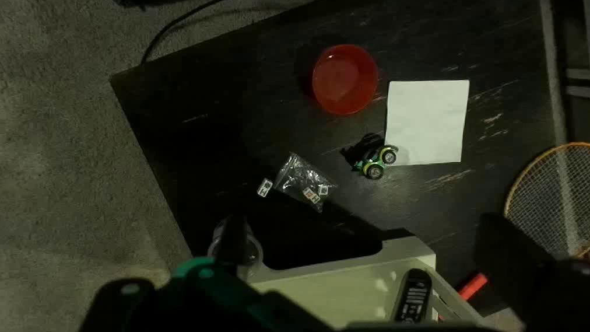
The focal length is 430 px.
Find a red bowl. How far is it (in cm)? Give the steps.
Pixel: (346, 72)
Edges: (344, 44), (344, 114)
Size in the image = 114 − 44 = 70 px
Real size ≈ 12.4 cm
Distance = focal length × real size ÷ size in the image = 430 × 12.4 ÷ 70 = 76.2 cm
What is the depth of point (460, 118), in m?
0.866
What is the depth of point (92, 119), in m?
1.166
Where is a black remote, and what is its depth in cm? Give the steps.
Pixel: (410, 312)
Edges: (399, 293), (428, 300)
Size in the image = √((428 − 399)² + (300 − 293)²) = 30 px
Real size ≈ 5.7 cm
Distance = focal length × real size ÷ size in the image = 430 × 5.7 ÷ 30 = 81.7 cm
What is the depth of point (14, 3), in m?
1.048
